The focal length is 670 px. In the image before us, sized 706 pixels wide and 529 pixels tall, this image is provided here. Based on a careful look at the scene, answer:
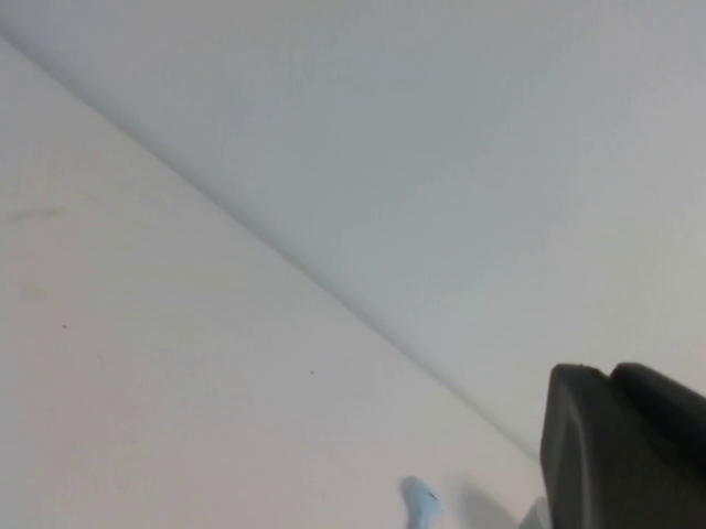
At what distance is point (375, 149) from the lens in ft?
2.49

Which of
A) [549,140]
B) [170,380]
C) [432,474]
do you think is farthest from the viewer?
[549,140]

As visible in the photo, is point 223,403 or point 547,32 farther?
point 547,32

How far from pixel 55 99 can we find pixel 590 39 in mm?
573

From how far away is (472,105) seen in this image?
732mm

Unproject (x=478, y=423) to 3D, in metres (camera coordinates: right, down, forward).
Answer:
(0.144, 0.179, 0.788)

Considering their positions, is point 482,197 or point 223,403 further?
point 482,197

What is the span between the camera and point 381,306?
32.89 inches

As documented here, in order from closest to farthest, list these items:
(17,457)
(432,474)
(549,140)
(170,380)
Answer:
(17,457) → (170,380) → (432,474) → (549,140)

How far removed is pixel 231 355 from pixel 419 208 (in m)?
0.34

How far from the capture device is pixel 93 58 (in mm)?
762

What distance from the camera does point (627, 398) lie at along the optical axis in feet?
0.33

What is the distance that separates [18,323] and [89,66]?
0.47 m

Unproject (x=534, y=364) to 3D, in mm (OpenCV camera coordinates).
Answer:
(224, 117, 842)

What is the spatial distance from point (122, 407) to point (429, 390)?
446 millimetres

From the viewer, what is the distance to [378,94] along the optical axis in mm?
737

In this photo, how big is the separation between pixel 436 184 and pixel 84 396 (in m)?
0.49

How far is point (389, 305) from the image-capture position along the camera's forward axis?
833 mm

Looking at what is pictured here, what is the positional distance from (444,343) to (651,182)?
0.994 ft

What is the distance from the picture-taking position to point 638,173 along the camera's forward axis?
29.29 inches

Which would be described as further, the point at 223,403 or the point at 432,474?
the point at 432,474

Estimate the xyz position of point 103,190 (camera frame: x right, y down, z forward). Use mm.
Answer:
(-233, -75, 623)

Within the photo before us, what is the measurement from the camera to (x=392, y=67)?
724 mm
